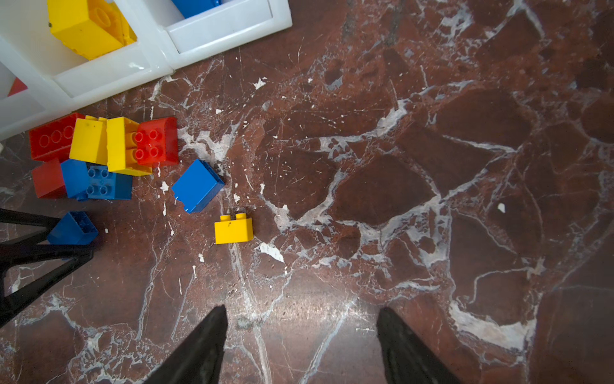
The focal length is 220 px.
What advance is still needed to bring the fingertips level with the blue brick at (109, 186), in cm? 13.8 centimeters forward.
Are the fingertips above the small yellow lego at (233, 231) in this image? No.
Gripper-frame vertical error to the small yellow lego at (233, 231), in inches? Go 1.3 inches down.
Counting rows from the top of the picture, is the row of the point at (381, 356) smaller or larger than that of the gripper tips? The row number is larger for the point at (381, 356).
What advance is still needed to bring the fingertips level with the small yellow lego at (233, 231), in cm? 10.3 centimeters forward.
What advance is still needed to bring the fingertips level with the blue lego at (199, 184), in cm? 12.8 centimeters forward.
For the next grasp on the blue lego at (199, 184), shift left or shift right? Going by the photo, left.
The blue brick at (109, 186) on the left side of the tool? Yes
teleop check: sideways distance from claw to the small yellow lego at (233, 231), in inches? 2.3 inches left, roughly.
